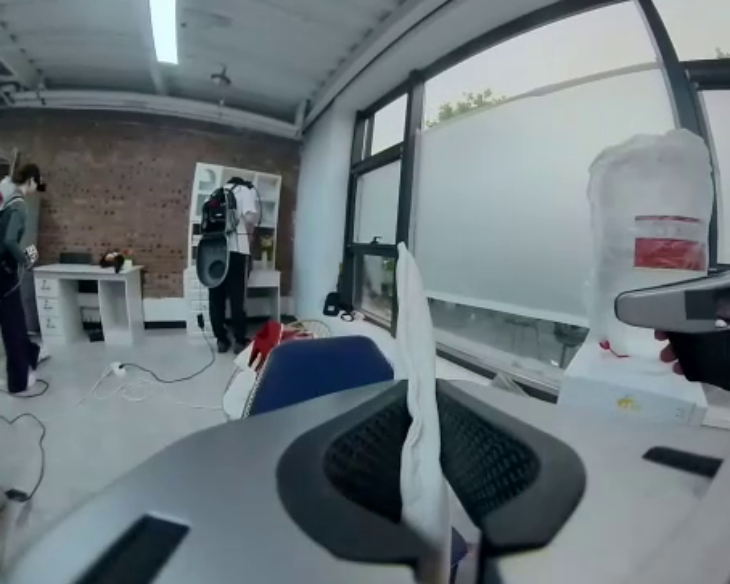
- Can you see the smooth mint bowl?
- no
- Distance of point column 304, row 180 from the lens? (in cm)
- 314 cm
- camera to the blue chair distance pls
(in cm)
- 66 cm
